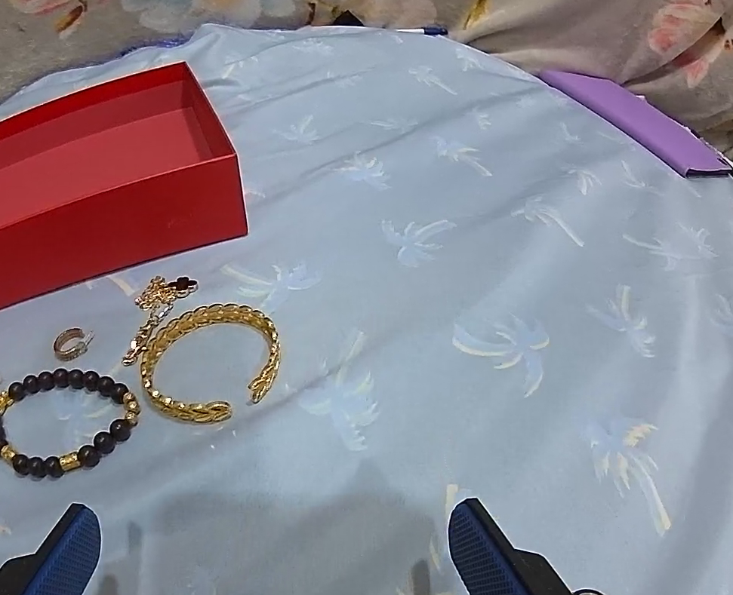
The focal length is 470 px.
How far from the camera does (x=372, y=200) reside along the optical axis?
0.281 m

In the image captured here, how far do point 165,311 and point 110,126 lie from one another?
278 mm

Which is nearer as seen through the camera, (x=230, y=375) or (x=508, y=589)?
(x=508, y=589)

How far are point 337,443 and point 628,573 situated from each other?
0.122 metres

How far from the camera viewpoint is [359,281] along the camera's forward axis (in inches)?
8.90

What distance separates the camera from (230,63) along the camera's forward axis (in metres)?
0.432

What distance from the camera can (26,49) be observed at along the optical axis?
0.430 m

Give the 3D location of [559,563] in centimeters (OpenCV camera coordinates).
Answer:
(7.1, 8.5, 13.2)

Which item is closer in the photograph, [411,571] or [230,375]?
[411,571]

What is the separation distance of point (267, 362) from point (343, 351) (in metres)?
0.032

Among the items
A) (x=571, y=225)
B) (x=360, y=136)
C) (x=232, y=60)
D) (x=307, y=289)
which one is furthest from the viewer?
(x=232, y=60)

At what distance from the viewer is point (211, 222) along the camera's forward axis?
0.233 metres

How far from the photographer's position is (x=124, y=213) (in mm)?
208

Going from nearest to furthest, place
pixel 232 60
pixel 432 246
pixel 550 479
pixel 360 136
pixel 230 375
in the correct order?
1. pixel 550 479
2. pixel 230 375
3. pixel 432 246
4. pixel 360 136
5. pixel 232 60

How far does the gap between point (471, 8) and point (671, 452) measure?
0.588 meters

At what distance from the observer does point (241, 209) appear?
23.7 cm

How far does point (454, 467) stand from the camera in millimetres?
156

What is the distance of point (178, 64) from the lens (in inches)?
14.42

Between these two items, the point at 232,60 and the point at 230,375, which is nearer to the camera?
the point at 230,375

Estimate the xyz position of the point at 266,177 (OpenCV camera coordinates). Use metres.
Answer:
(-0.063, -0.081, 0.299)

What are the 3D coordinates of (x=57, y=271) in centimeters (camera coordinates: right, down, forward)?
(-15.9, -2.0, 20.7)

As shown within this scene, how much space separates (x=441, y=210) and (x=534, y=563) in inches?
8.89

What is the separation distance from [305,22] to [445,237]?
0.453m
